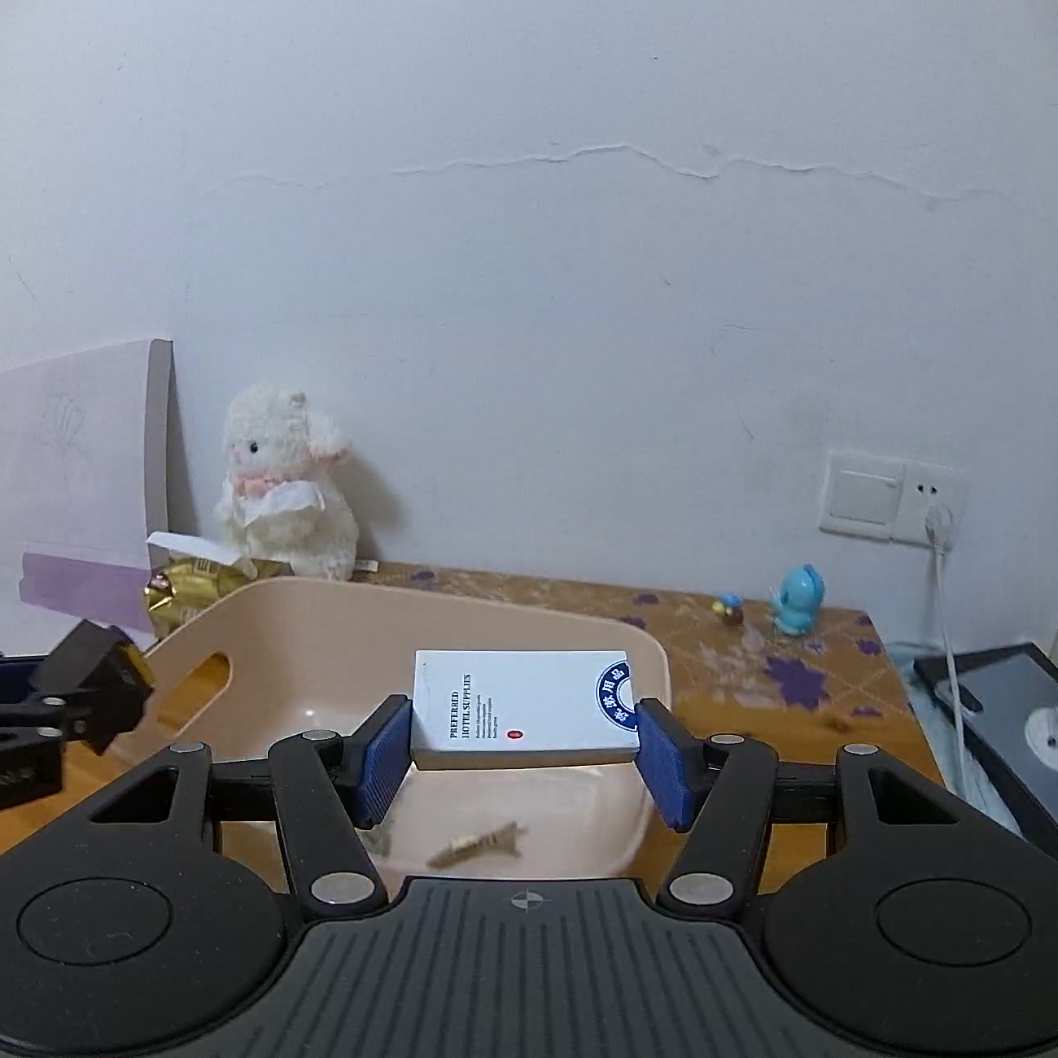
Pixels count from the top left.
Horizontally in the photo, is the path from the blue figurine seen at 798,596 to the white box seen at 482,706 to the right or to the left?

left

What depth direction, closer to the camera or farther from it, takes the white box seen at 482,706 to the blue figurine?

farther

